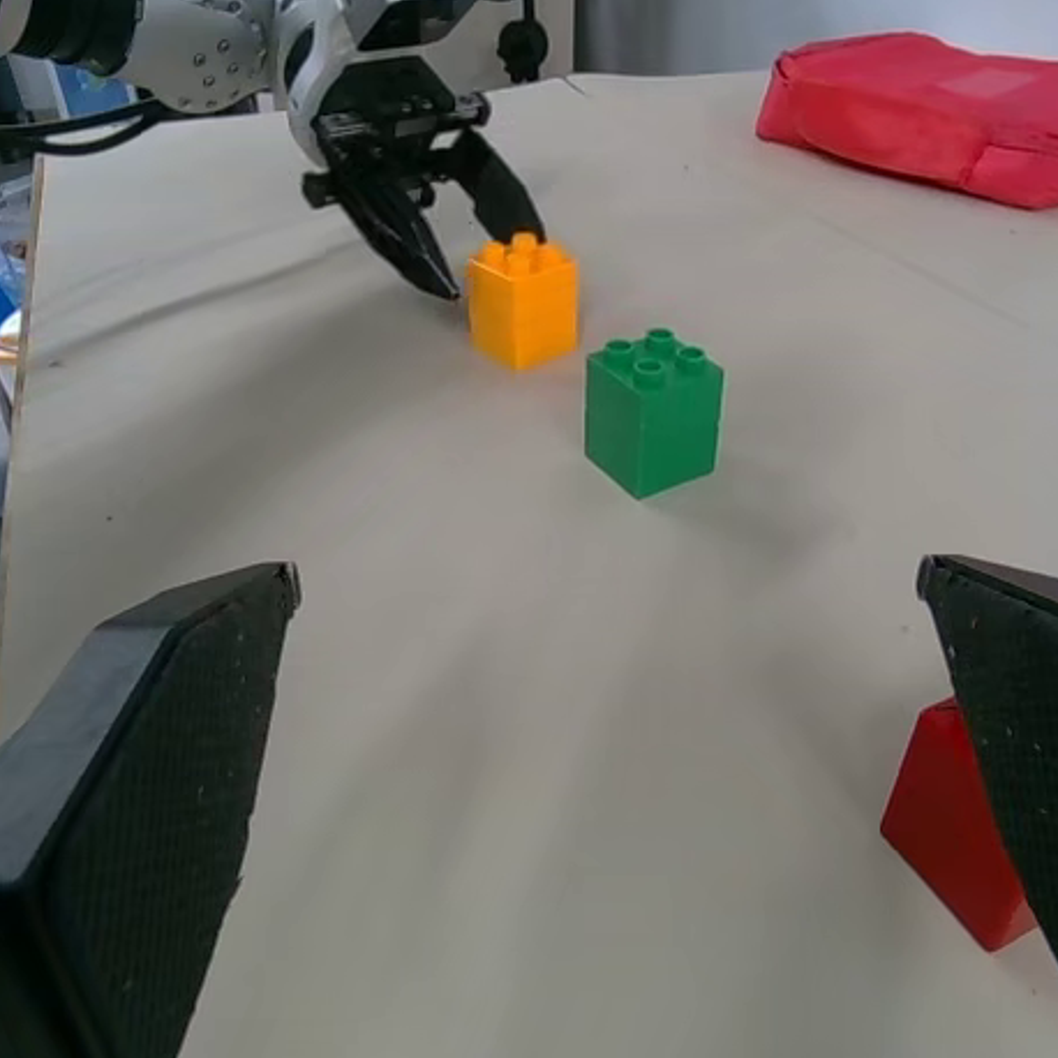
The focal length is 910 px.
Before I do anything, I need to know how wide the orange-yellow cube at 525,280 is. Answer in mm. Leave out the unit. 41
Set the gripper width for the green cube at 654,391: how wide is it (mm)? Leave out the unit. 41
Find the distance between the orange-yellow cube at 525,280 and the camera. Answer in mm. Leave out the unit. 336
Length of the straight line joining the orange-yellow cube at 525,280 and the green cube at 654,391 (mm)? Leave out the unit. 93
